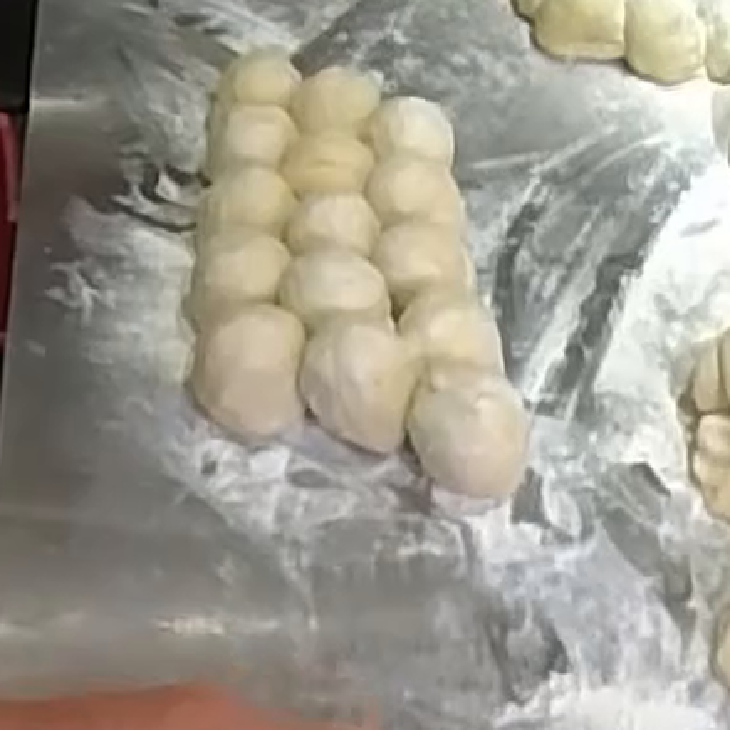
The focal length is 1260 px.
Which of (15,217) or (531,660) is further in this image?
(15,217)

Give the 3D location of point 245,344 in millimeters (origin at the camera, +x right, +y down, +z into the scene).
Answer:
(-52, -10, 554)

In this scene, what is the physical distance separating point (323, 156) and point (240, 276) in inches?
3.68

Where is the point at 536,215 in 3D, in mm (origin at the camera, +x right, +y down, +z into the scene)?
(97, -85, 706)

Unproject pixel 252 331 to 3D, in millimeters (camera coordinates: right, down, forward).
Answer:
(-49, -16, 556)

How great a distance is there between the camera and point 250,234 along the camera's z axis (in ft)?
1.99

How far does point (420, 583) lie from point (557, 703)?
0.236ft

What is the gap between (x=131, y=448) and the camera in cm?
57.0

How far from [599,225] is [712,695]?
28.0 cm

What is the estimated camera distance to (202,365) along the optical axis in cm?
56.9

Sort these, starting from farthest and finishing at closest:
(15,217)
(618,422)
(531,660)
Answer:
(15,217)
(618,422)
(531,660)

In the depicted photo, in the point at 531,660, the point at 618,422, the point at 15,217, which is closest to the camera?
the point at 531,660

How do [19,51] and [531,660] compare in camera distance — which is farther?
[19,51]

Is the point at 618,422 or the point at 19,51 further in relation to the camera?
the point at 19,51

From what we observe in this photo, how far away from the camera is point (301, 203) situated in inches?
25.25

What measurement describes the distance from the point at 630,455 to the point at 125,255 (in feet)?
0.89

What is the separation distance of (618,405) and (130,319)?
242 millimetres

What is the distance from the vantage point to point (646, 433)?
0.61 metres

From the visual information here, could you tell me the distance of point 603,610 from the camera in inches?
20.96

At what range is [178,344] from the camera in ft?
2.02

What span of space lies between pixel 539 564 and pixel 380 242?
0.17 m

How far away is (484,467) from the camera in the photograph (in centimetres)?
54.1

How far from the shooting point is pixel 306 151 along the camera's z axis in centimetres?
64.9
